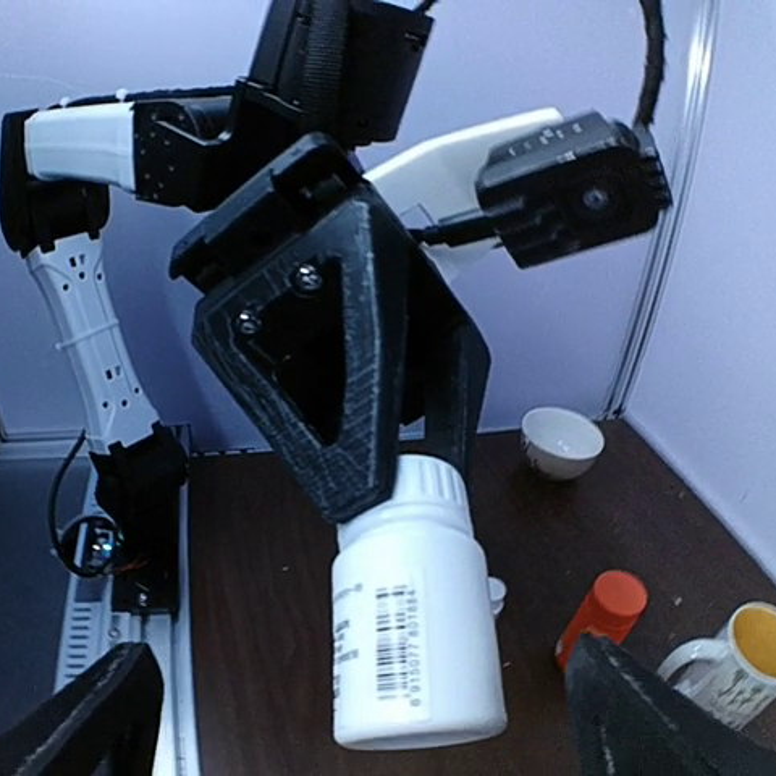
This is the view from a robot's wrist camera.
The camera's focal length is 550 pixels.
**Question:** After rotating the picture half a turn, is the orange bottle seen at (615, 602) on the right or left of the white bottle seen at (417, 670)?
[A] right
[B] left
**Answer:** B

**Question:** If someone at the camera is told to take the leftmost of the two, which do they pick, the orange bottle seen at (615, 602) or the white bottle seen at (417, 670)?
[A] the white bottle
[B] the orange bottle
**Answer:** A

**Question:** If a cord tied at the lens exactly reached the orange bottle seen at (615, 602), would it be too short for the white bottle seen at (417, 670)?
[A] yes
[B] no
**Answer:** B

